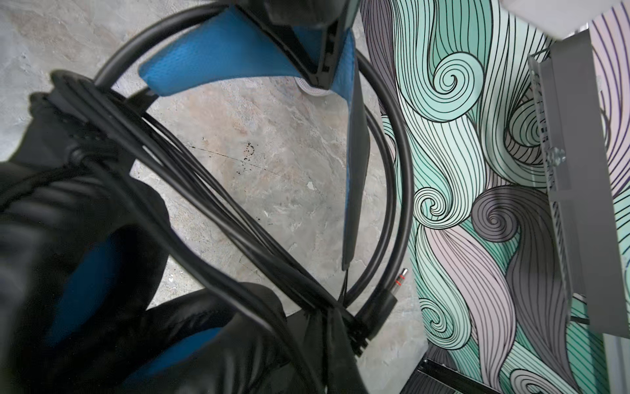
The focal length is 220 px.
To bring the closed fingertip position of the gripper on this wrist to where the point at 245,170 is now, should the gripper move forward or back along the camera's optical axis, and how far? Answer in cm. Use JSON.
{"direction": "forward", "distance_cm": 28.5}

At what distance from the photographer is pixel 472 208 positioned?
55.8 cm

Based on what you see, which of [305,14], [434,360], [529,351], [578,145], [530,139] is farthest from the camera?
[434,360]

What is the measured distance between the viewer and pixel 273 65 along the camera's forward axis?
0.435ft

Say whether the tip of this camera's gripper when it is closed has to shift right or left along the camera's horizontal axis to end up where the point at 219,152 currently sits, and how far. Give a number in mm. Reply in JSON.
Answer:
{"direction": "left", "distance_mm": 166}

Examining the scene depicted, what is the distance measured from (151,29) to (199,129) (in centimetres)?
26.0

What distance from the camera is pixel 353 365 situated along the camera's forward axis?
0.209 ft

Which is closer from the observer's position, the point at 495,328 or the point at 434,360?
the point at 495,328

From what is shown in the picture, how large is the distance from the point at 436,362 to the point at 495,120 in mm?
690

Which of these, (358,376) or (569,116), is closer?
(358,376)

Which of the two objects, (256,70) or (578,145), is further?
(578,145)

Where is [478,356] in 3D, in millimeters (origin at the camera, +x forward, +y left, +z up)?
(612, -425, -420)

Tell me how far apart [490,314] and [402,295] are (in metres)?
0.215

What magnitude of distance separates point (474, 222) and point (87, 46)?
0.764 meters

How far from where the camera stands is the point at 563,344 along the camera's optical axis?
1.555 ft

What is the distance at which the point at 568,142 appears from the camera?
1.009 ft

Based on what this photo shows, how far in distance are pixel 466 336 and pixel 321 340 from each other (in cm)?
76.0

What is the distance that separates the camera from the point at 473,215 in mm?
558

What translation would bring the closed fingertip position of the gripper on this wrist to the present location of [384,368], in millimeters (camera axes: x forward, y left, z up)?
(464, -152, -361)

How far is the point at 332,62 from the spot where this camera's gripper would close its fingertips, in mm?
118

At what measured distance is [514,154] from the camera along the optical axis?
479 millimetres

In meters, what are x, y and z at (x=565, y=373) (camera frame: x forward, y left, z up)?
(0.480, -0.524, -0.366)

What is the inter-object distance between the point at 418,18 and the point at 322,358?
2.349 feet

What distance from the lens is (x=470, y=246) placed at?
0.578m

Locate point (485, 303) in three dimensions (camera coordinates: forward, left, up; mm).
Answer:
(576, -419, -267)

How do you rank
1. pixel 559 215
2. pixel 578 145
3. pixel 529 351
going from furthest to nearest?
pixel 529 351
pixel 559 215
pixel 578 145

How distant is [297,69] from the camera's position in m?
0.133
